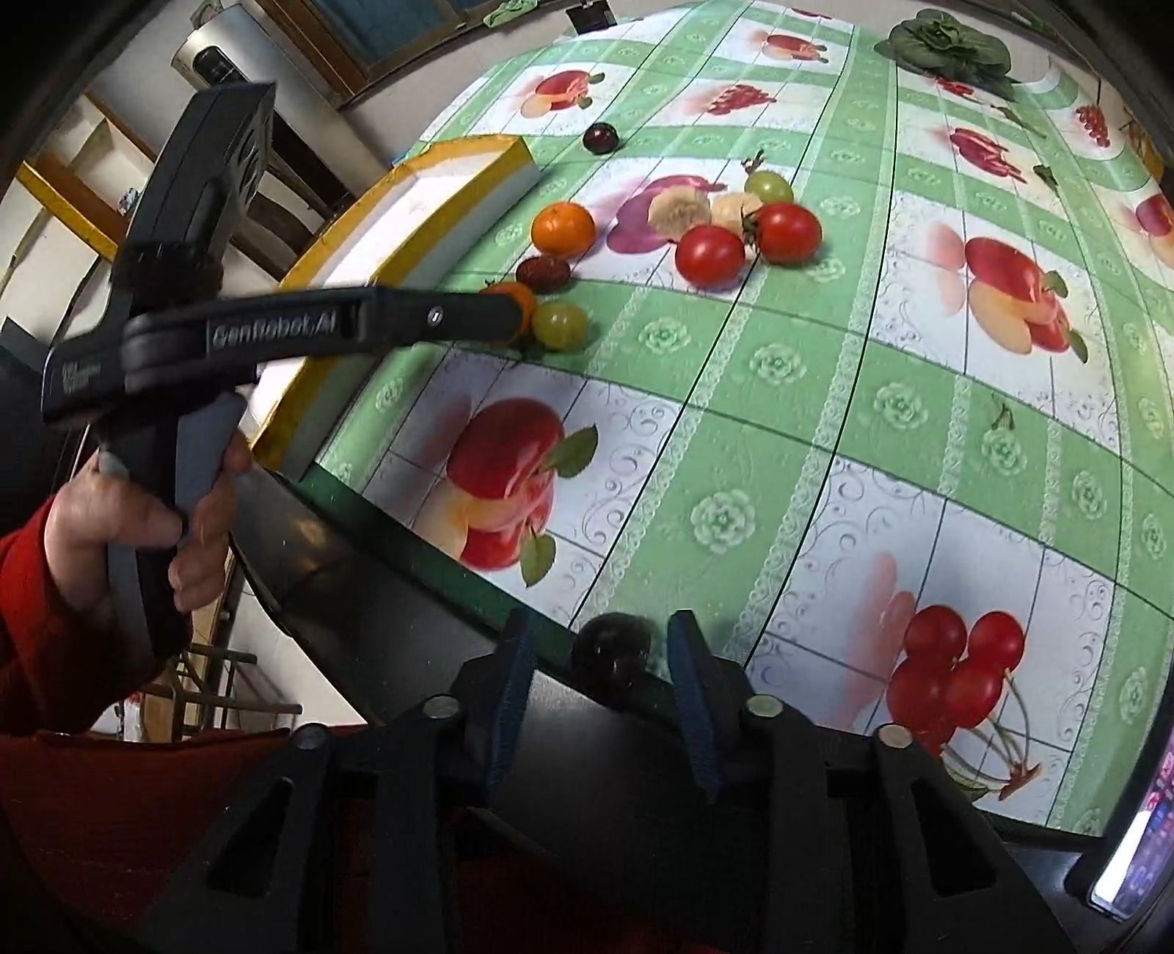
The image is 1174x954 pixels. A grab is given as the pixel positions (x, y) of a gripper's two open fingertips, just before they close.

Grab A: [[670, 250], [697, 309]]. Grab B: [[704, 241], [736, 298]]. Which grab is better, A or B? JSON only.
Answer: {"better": "B", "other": "slips"}

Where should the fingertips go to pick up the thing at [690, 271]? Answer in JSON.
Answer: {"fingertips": [[659, 268], [765, 288]]}

